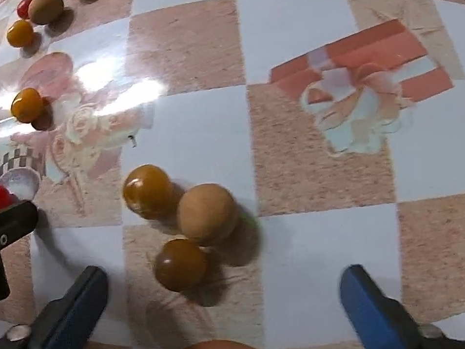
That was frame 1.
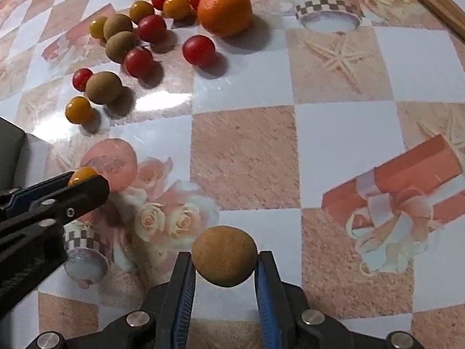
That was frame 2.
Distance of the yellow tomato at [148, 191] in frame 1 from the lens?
121 mm

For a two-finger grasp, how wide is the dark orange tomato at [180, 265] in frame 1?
22 mm

